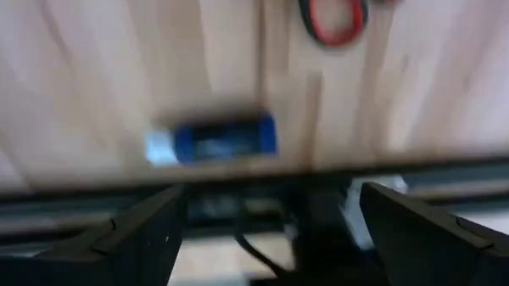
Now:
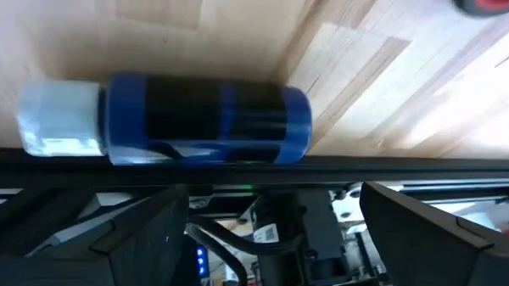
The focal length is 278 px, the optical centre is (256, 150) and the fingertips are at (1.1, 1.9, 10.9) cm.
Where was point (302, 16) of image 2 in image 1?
[256, 72]
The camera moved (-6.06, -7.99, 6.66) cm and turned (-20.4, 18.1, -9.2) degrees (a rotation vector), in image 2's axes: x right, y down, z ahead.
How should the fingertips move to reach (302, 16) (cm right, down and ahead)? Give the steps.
In image 1: (256, 72)
Lens distortion: small
With the camera's turn undone = (256, 72) rotated by (20.4, -18.1, 9.2) degrees = (181, -67)
Shift in x = 181 - 302 = -121 px
Pixels from centre = 181 - 256 = -75 px
Depth = (focal length · move right - pixels from centre · move ahead) / shift = (278 · (-6.06) - (-75) · 6.66) / (-121) = (-1684.68 - (-499.5)) / (-121) = -1185.18 / (-121) = 9.8 cm
Right of the camera = (x - centre x) · depth / focal length = (302 - 256) · 9.8 / 278 = 1.6 cm
Down from the camera = (y - centre y) · depth / focal length = (16 - 150) · 9.8 / 278 = -4.7 cm
Offset = (right, down, depth) - fingertips = (1.6, -4.7, 9.8) - (1.1, 1.9, 10.9) = (0.5, -6.6, -1.1) cm
Between the fingers? no
